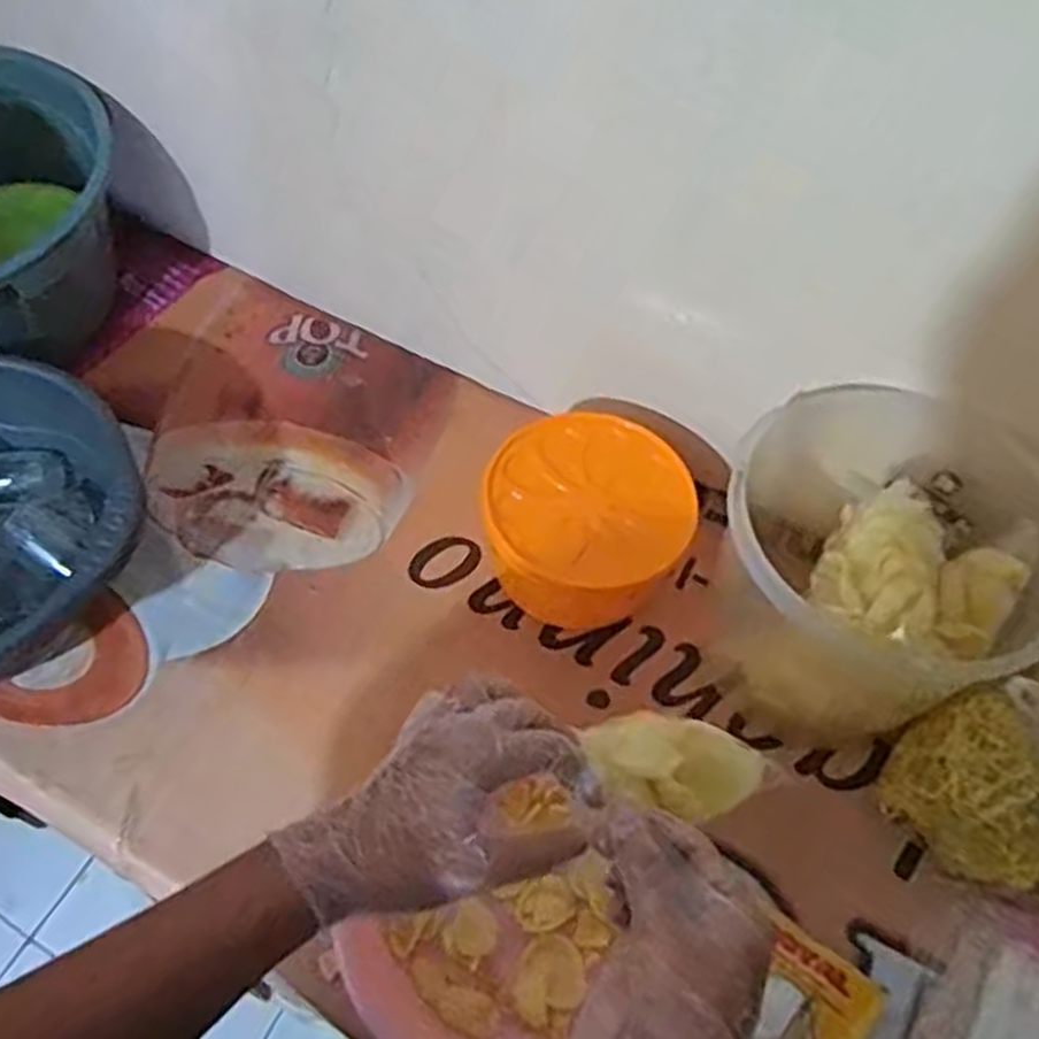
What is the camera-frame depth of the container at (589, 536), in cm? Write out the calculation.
Edges: (586, 411), (586, 632)
Actual size across the line of sight ≈ 21.5 cm
Size in pixels = 632 − 411 = 221 px
Focal length ≈ 920 px
Distance from the camera = focal length × actual size / size in pixels = 920 × 21.5 / 221 = 89.5 cm
